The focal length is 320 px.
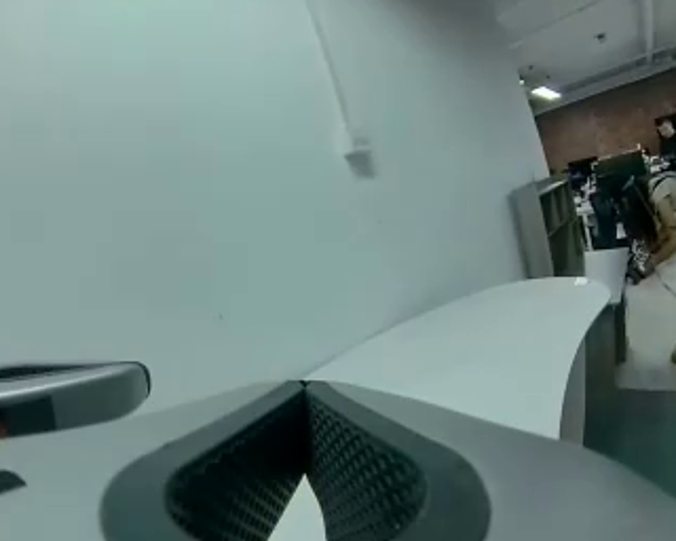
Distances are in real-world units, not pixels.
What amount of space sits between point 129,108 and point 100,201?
0.22 metres

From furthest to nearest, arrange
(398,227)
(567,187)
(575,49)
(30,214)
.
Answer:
(575,49) → (567,187) → (398,227) → (30,214)

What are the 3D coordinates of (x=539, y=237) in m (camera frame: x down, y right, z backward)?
(-0.144, 1.044, -1.527)

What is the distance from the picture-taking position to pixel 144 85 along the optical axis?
0.57m

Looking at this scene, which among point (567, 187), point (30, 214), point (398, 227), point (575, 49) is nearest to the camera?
point (30, 214)

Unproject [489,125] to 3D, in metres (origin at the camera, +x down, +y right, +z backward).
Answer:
(-0.749, 0.823, -1.533)

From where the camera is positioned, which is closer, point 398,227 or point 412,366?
point 412,366

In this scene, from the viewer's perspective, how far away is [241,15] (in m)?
0.70

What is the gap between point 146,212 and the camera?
0.59 meters

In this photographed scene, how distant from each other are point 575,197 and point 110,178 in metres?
4.65

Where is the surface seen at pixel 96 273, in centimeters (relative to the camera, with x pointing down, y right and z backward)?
(1.9, -46.7, -52.9)

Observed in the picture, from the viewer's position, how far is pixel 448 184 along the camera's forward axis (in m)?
1.23

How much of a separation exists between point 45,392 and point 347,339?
0.82 meters

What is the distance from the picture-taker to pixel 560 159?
472.7 centimetres

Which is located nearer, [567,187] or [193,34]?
[193,34]

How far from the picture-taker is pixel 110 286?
546mm

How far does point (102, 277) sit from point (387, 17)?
4.504ft

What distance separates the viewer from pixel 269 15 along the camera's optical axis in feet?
2.48

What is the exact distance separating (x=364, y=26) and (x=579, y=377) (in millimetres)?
1364

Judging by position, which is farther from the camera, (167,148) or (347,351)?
(347,351)

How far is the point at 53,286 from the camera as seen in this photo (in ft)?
1.57

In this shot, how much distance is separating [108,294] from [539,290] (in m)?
1.14

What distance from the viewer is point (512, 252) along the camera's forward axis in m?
1.56
